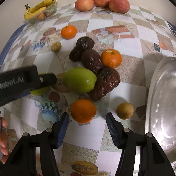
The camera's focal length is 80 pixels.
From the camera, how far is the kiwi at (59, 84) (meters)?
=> 0.153
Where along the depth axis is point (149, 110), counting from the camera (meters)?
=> 0.088
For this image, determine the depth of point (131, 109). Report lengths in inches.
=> 4.1
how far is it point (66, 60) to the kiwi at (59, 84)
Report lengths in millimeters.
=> 54
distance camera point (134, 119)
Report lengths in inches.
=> 4.6
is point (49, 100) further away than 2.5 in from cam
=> yep
